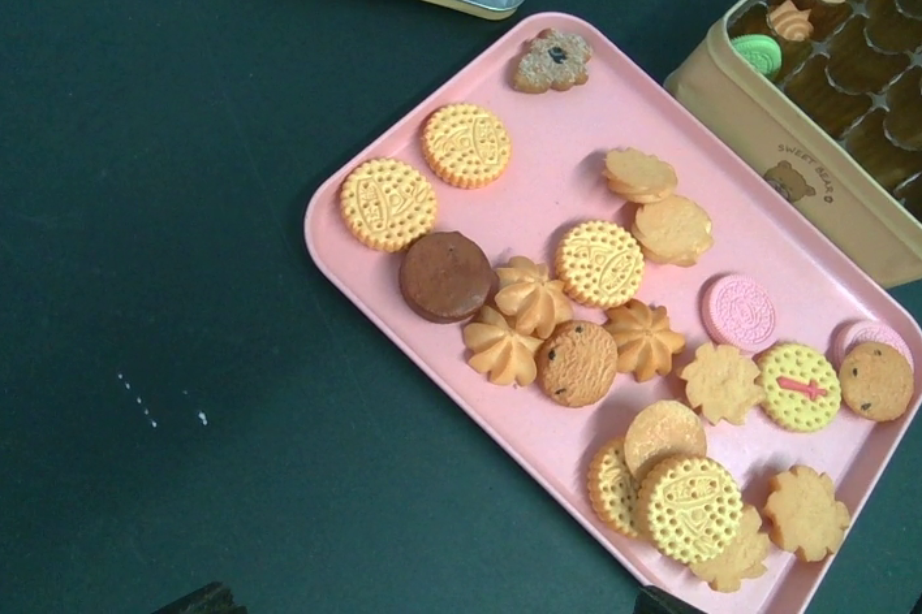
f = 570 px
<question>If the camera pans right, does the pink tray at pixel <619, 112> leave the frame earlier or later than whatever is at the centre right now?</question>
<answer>Later.</answer>
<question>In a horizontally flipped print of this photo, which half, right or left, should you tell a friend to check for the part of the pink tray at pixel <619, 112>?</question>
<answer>Left.</answer>
